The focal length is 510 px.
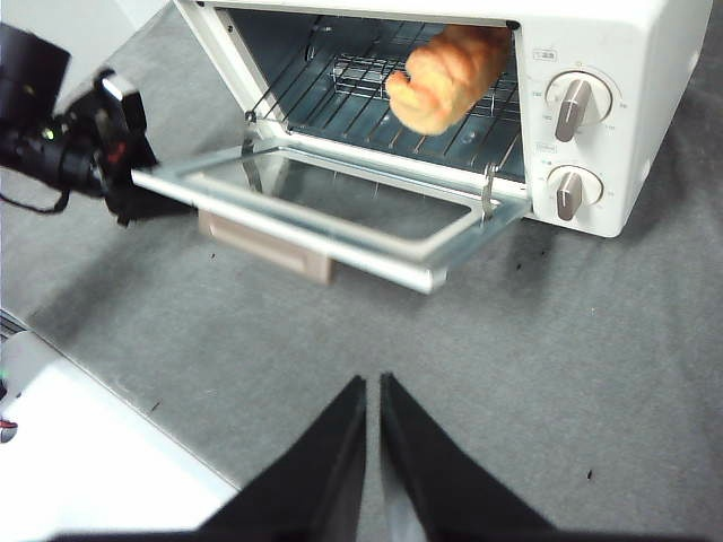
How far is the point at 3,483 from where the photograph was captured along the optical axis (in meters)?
0.445

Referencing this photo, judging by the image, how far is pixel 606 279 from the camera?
0.389 m

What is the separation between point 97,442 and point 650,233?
1.604ft

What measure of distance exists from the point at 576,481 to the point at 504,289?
0.485 ft

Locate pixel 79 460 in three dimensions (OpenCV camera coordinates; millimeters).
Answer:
(-249, 163, 437)

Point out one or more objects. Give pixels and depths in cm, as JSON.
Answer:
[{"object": "golden-brown bread", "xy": [445, 73], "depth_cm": 37.0}]

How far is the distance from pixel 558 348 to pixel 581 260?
7.8cm

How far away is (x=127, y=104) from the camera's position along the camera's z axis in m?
0.424

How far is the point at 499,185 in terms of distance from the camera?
0.399m

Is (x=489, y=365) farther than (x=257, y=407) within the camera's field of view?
No

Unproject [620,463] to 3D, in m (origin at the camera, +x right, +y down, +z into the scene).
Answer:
(0.157, 0.122, 0.322)

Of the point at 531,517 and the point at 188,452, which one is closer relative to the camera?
the point at 531,517

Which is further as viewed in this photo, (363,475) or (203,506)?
(203,506)

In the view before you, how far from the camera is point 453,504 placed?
0.231ft

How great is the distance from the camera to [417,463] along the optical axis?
0.264 feet

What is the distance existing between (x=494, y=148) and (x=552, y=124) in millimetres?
164

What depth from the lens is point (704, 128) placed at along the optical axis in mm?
436

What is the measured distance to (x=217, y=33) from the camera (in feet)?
1.430
